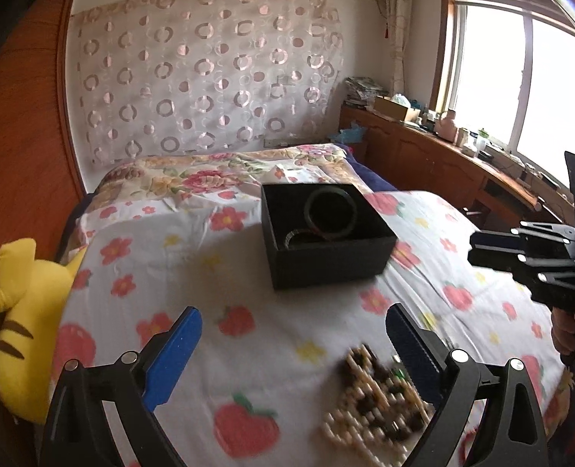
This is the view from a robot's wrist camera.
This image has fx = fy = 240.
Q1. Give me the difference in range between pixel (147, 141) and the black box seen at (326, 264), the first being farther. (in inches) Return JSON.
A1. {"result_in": 55.3}

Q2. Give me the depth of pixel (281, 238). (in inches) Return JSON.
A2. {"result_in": 12.3}

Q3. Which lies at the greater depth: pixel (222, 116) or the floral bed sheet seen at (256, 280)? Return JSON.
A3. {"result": "pixel (222, 116)"}

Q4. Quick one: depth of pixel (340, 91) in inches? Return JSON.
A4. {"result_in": 76.5}

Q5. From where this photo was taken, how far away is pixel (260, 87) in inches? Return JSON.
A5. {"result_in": 67.8}

